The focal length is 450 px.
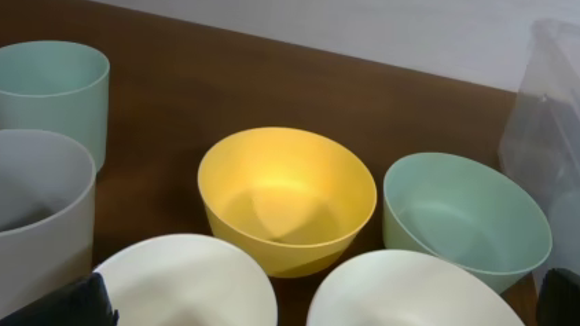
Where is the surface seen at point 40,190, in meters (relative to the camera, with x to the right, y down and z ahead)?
(-0.141, 0.015, 0.268)

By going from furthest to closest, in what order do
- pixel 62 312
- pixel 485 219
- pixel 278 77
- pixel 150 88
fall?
pixel 278 77 > pixel 150 88 > pixel 485 219 > pixel 62 312

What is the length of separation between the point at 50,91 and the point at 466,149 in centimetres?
38.0

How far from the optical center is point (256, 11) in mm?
585

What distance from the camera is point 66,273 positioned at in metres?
0.236

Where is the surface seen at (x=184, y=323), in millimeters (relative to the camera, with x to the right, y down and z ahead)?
(-51, 79, 229)

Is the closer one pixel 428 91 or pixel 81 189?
pixel 81 189

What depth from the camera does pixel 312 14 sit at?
0.575m

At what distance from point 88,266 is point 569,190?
0.970ft

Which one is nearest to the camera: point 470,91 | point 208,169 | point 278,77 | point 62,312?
point 62,312

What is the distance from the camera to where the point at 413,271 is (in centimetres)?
26.2

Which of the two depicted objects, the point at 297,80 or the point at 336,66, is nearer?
the point at 297,80

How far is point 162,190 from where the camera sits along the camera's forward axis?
0.348 m

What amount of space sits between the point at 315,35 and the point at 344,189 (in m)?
0.316

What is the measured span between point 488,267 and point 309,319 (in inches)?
6.89

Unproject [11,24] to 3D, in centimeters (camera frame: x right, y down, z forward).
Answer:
(-31.7, -15.9, 52.8)

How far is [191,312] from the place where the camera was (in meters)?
0.225

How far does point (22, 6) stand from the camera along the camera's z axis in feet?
1.880

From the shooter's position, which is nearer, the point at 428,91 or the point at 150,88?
the point at 150,88

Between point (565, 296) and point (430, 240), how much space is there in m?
0.269

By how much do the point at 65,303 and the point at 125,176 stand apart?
0.931ft

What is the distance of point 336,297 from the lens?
0.247 meters

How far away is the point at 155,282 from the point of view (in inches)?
8.28
